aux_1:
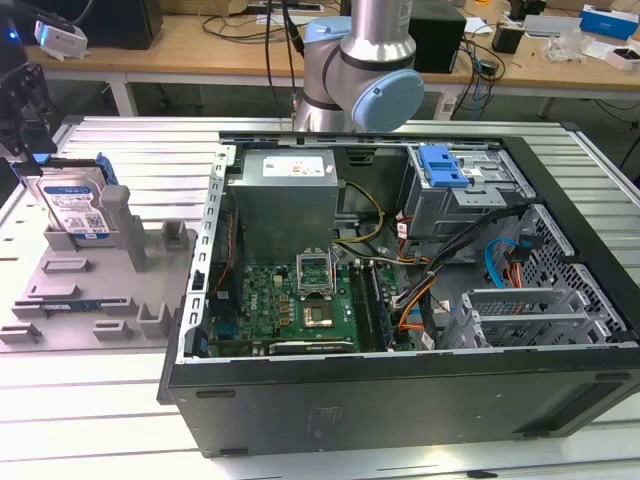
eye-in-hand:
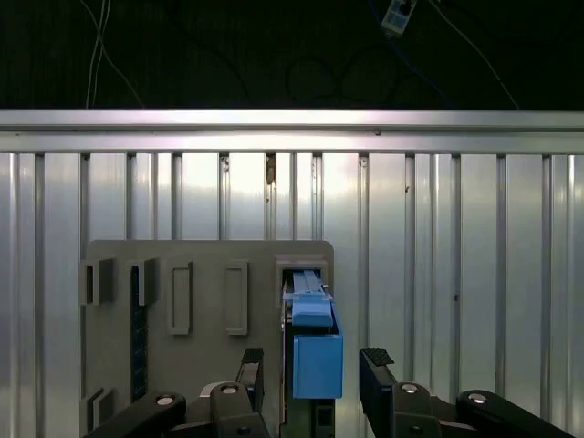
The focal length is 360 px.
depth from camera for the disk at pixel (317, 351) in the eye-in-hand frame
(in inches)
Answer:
5.9 inches
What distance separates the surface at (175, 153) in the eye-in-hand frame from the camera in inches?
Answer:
12.3 inches
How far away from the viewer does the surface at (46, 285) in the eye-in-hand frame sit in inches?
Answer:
12.2 inches
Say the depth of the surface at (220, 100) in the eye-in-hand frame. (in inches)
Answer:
45.0 inches
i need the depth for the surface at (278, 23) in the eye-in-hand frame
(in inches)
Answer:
44.6 inches
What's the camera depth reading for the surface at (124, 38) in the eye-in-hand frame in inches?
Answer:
45.3 inches
